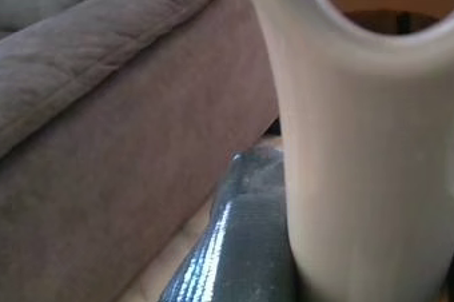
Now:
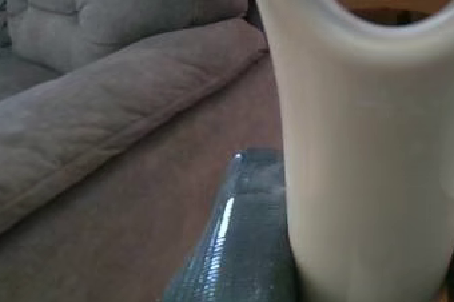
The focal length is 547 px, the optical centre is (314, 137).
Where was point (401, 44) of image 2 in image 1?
moved
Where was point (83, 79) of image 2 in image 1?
[72, 15]
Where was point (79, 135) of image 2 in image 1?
[83, 53]
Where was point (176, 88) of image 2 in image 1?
[155, 17]
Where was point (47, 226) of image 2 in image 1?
[67, 128]
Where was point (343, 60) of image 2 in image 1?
moved
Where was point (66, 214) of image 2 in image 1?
[80, 119]
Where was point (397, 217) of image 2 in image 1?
on the gripper
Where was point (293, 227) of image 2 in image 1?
on the gripper
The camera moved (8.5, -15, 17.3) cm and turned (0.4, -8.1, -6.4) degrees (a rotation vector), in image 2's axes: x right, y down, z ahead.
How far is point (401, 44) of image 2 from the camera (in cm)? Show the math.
Match in image 1: it moved, so can't triangulate
Depth by eye ≈ 6.5 cm
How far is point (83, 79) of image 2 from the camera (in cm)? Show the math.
Match in image 1: (72, 15)
Lens distortion: small
Without the rotation = (72, 15) rotated by (-0.4, 8.1, 6.4) degrees = (174, 4)
Parallax in x = 174 − 83 = 91 px
Pixels from centre = 174 − 314 = -140 px
Depth = (focal length × move right − pixels from centre × move ahead) / parallax = (547 × 8.5 − (-140) × 17.3) / 91 = (4649.5 − (-2422)) / 91 = 7071.5 / 91 = 77.7 cm
